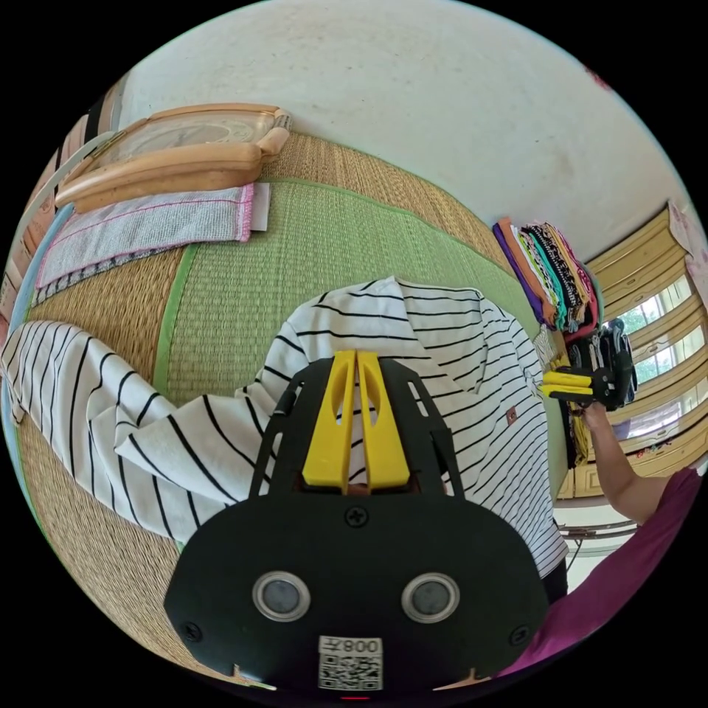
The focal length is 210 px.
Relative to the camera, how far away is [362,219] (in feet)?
1.33

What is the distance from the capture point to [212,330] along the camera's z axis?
0.22 m

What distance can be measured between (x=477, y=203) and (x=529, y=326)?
755 mm

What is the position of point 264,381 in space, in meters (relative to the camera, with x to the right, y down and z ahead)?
(-0.103, 0.023, 0.220)

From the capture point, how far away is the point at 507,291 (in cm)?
72.8

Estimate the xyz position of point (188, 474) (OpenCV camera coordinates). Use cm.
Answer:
(-13.7, 9.3, 12.0)

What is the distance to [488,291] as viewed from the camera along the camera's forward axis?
0.61 m

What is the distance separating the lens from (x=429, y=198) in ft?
2.12

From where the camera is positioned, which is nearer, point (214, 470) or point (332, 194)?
point (214, 470)

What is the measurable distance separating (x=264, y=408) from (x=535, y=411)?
740 mm

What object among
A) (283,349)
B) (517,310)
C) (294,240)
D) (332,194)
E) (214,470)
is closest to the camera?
(214,470)

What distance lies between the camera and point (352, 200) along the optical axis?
413 mm

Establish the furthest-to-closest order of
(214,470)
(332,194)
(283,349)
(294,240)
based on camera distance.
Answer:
(332,194), (294,240), (283,349), (214,470)

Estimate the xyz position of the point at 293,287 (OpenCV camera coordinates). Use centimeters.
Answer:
(-9.1, -10.8, 28.7)

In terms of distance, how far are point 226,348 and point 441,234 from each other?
675 mm

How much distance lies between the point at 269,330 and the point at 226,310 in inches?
2.54

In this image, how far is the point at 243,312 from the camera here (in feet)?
0.80

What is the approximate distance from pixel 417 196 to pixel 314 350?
73.8 centimetres

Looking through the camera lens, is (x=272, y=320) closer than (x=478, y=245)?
Yes

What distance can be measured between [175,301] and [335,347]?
0.739 feet

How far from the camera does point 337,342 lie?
26.6 centimetres

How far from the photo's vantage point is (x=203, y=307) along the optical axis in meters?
0.22
